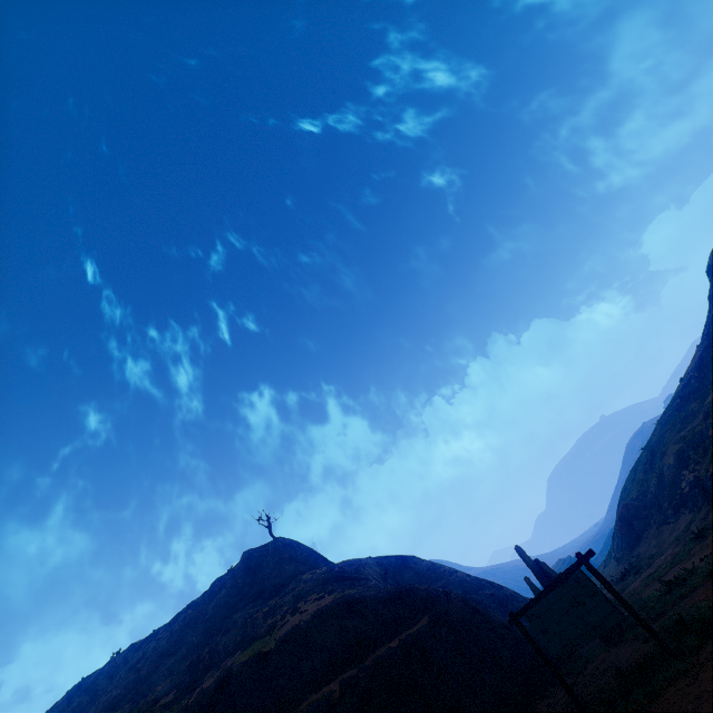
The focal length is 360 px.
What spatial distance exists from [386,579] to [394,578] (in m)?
2.69

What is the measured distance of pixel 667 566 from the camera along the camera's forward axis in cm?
1642

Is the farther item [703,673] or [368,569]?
[368,569]

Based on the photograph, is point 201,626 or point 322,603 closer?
point 322,603

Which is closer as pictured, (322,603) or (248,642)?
(322,603)

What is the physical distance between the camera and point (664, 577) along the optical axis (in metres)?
15.3

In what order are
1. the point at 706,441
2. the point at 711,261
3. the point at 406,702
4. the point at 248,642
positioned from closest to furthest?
the point at 406,702 → the point at 248,642 → the point at 706,441 → the point at 711,261

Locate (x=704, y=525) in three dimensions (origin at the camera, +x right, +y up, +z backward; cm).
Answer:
(1787, -866, -1830)

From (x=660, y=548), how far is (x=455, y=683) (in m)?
22.6

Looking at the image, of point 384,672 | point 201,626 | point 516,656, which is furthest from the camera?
point 201,626

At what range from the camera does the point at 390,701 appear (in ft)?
34.4

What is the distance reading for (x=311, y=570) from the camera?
3322 centimetres

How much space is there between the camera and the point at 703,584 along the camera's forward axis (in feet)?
33.8

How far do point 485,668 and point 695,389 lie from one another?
38581 millimetres

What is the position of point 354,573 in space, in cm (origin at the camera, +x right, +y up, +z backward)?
(-13, -1665, -2739)

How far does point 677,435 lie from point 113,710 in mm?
50582

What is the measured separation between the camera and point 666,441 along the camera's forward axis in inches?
1401

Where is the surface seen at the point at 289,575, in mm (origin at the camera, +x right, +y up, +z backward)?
(-6257, -20322, -33094)

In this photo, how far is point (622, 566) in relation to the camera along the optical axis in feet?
106

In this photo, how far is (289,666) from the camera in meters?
14.0

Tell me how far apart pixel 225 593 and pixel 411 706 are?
3076cm

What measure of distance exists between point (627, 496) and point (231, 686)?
43.2 meters

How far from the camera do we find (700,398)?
113 feet
